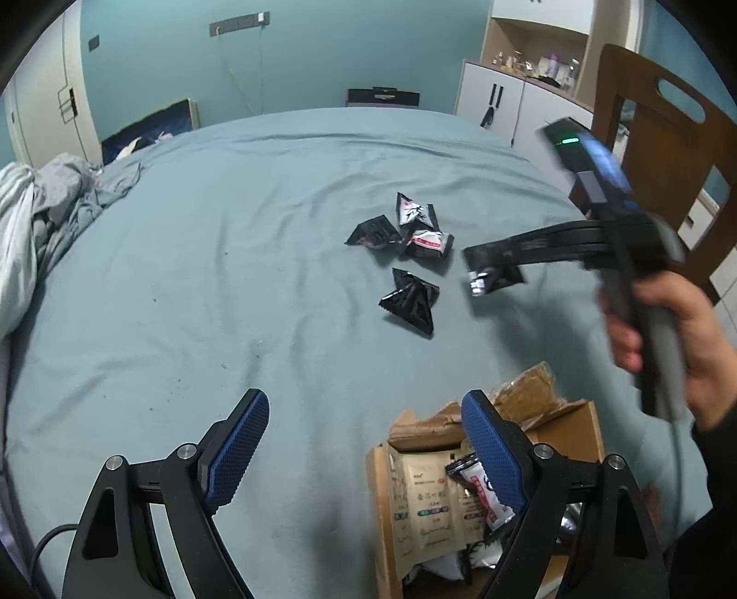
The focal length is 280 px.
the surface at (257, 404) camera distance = 10 centimeters
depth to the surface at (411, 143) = 54 centimeters
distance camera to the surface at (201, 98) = 108 centimeters
